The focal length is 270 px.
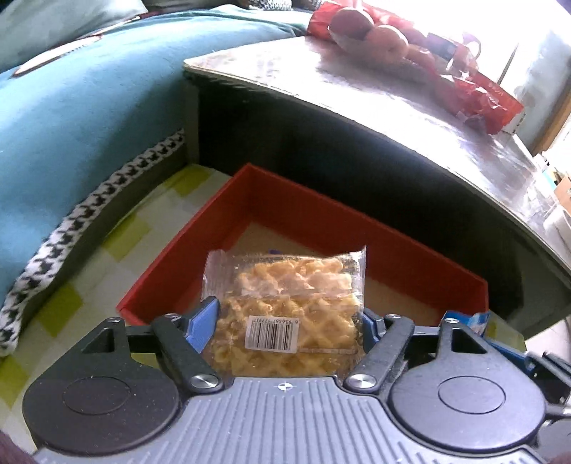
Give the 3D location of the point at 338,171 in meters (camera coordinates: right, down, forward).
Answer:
(0.055, -0.073, 0.263)

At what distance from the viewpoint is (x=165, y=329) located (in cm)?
8.6

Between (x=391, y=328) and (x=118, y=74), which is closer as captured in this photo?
(x=391, y=328)

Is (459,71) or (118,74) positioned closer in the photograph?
(118,74)

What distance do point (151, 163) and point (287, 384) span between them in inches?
11.25

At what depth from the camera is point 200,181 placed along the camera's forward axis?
1.079 ft

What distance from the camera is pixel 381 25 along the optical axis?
1.096ft

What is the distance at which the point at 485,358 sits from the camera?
0.197 feet

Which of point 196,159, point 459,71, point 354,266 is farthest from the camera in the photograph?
point 459,71

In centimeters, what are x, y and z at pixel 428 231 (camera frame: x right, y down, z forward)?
(15.5, -1.3, 26.0)

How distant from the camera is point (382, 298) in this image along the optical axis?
27.3 cm

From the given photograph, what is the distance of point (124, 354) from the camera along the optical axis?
66mm

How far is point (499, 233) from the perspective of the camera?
212 millimetres

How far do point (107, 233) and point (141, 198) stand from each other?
0.062 m

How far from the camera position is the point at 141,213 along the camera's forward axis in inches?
10.99

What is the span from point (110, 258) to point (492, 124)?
0.576 meters

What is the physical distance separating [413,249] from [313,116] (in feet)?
0.516

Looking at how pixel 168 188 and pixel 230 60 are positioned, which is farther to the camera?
pixel 168 188

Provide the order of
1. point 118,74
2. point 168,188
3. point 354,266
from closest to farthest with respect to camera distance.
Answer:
point 354,266 < point 118,74 < point 168,188

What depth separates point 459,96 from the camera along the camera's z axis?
0.331 metres

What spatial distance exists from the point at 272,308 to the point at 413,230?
0.704 ft

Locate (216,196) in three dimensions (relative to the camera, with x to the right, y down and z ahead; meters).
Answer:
(-0.059, -0.040, 0.224)

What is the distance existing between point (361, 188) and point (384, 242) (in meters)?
0.061
